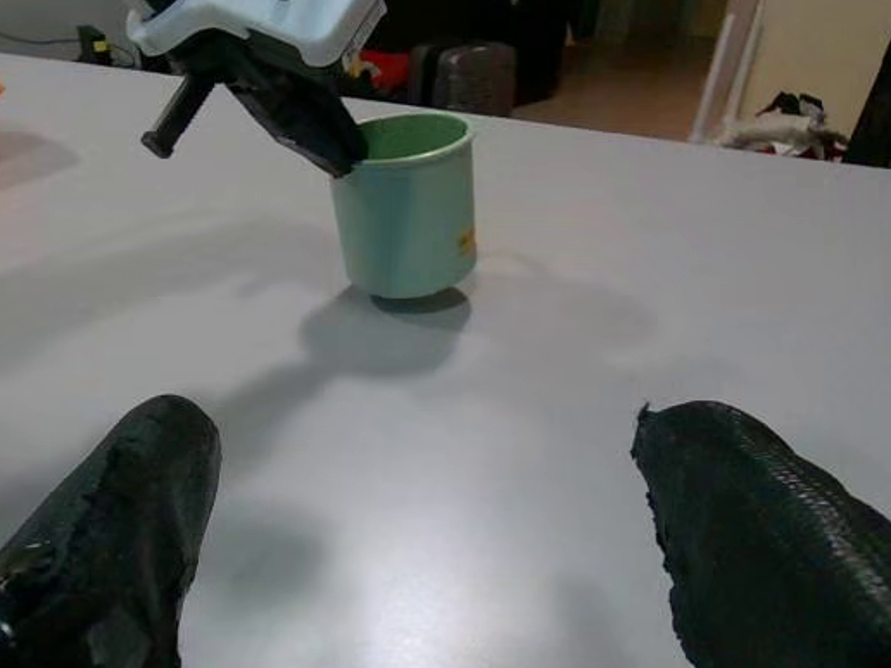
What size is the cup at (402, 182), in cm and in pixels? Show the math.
Real size ≈ 10.7 cm
Edges: (400, 115), (406, 297)
Size in pixels = √((406 − 400)² + (297 − 115)²) = 182 px
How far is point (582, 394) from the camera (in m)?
0.34
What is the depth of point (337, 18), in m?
0.22
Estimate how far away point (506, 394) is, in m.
0.34
